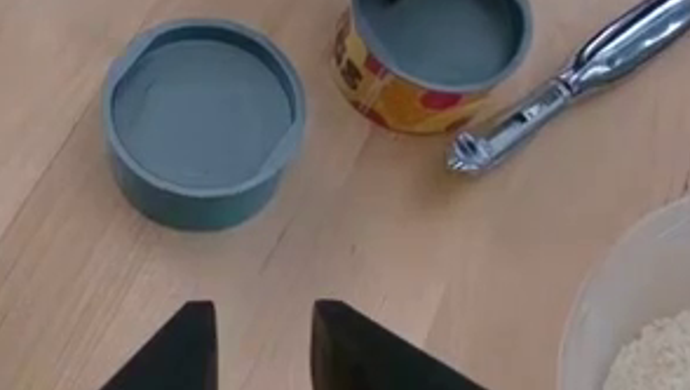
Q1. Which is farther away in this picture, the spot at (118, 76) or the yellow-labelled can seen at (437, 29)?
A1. Between the yellow-labelled can seen at (437, 29) and the spot at (118, 76), the one that lies farther from the camera is the yellow-labelled can seen at (437, 29).

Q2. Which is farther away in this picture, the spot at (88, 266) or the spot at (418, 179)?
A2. Between the spot at (418, 179) and the spot at (88, 266), the one that lies farther from the camera is the spot at (418, 179).

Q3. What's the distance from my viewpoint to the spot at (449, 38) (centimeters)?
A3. Measured from the camera, the spot at (449, 38) is 27 cm away.

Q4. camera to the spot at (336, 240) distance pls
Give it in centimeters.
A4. The spot at (336, 240) sits 27 cm from the camera.

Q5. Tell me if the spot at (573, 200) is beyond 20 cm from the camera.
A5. Yes.

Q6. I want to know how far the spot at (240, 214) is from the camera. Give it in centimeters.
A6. Seen from the camera, the spot at (240, 214) lies at a depth of 25 cm.

